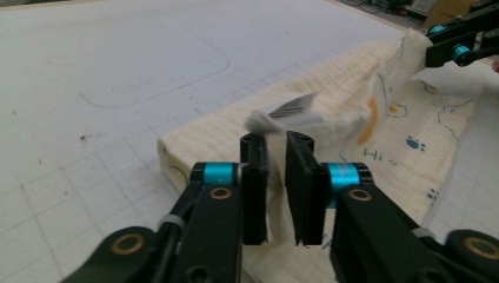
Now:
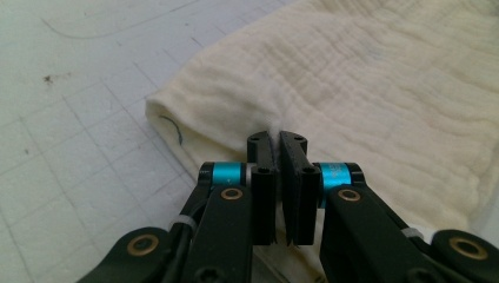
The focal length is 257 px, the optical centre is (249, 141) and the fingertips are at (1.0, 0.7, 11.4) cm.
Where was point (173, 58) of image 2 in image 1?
[180, 123]
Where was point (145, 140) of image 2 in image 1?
[158, 186]
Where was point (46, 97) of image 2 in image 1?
[81, 152]
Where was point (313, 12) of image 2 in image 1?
[287, 92]
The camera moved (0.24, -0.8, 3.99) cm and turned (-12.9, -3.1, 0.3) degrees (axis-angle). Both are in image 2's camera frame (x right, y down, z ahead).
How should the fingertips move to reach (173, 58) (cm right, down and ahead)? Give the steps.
Match in image 1: (180, 123)
Lens distortion: small
Corrected for the turn = (180, 123) rotated by (12.9, 3.1, -0.3) degrees = (192, 64)
Parallax in x = 192 - 173 = 19 px
Pixels from centre = 192 - 249 = -57 px
Depth = (focal length * move right - pixels from centre * move ahead) / parallax = (257 * 0.24 - (-57) * 3.99) / 19 = (61.68 - (-227.43)) / 19 = 289.11 / 19 = 15.2 cm
Right of the camera = (x - centre x) * depth / focal length = (173 - 249) * 15.2 / 257 = -4.5 cm
Down from the camera = (y - centre y) * depth / focal length = (58 - 141) * 15.2 / 257 = -4.9 cm
Offset = (right, down, depth) - fingertips = (-4.5, -4.9, 15.2) - (1.0, 0.7, 11.4) = (-5.5, -5.6, 3.8) cm
Would the fingertips close on that exact spot? no
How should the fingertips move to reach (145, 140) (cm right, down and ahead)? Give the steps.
Match in image 1: (158, 186)
Lens distortion: small
Corrected for the turn = (158, 186) rotated by (12.9, 3.1, -0.3) degrees = (175, 128)
Parallax in x = 175 - 145 = 30 px
Pixels from centre = 175 - 249 = -74 px
Depth = (focal length * move right - pixels from centre * move ahead) / parallax = (257 * 0.24 - (-74) * 3.99) / 30 = (61.68 - (-295.26)) / 30 = 356.94 / 30 = 11.9 cm
Right of the camera = (x - centre x) * depth / focal length = (145 - 249) * 11.9 / 257 = -4.8 cm
Down from the camera = (y - centre y) * depth / focal length = (140 - 141) * 11.9 / 257 = 0.0 cm
Offset = (right, down, depth) - fingertips = (-4.8, 0.0, 11.9) - (1.0, 0.7, 11.4) = (-5.8, -0.7, 0.5) cm
Would the fingertips close on that exact spot? no
